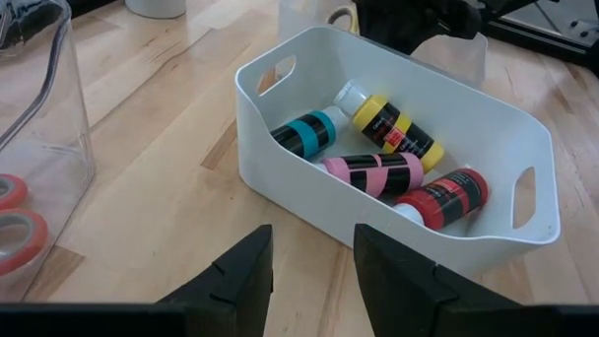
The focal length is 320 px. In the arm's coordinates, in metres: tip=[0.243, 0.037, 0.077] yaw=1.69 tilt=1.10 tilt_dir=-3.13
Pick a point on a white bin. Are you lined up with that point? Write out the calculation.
White bin: at (303, 201)
Where the gripper would land if it went straight down: (274, 325)
Offset right in the picture ≈ 0.014 m
Offset up in the picture ≈ 0.073 m
Picture right, in the arm's axes = (cos(yaw), sin(yaw)) = (cos(1.69), sin(1.69)) = (-0.119, 0.993)
Picture up, in the arm's axes = (-sin(yaw), cos(yaw)) = (-0.993, -0.119)
Move = offset right × picture right + offset up × picture up = 0.014 × (-0.119, 0.993) + 0.073 × (-0.993, -0.119) = (-0.074, 0.005) m
Goal = tip + move = (0.243, 0.037) + (-0.074, 0.005) = (0.169, 0.042) m
Distance to move = √((-0.074)² + 0.005²) = 0.074 m
Lined up (within 0.02 m)? 0.074 ≥ 0.02, so no
